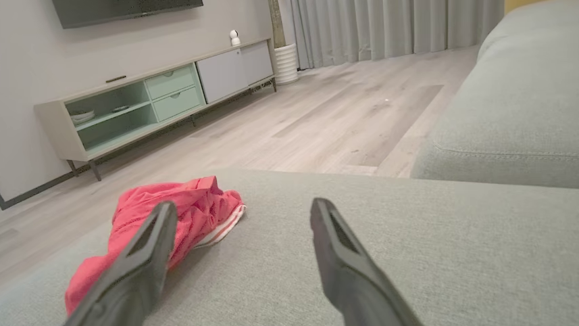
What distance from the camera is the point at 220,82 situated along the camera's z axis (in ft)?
8.518

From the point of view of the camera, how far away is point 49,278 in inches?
14.56

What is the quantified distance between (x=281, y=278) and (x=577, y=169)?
45.8cm

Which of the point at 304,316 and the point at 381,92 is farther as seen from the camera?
the point at 381,92

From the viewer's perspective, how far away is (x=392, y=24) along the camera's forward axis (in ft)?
11.747

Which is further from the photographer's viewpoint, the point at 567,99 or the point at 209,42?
the point at 209,42

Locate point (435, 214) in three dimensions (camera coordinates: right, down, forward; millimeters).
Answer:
(140, 51, 345)

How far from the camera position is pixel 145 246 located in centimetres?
8.3

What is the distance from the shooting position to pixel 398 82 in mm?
2589

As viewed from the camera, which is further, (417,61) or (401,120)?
(417,61)

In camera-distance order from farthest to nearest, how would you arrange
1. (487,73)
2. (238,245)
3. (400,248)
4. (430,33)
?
(430,33), (487,73), (238,245), (400,248)

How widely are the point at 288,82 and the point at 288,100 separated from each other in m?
0.800

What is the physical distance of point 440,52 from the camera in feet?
11.055

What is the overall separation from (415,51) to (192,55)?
7.219 feet

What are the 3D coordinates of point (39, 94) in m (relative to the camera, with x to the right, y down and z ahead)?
(-1.518, -0.427, 1.846)

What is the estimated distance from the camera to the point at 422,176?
2.066ft

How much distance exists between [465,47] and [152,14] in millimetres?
2780

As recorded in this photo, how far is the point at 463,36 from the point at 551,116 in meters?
3.200

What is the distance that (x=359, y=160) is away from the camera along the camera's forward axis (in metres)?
1.425

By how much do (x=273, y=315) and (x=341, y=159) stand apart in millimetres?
1245

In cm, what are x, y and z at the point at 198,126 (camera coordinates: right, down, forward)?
(-73.0, -29.6, 261.9)

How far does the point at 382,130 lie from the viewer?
67.49 inches

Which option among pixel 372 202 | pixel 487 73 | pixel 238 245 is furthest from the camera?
pixel 487 73
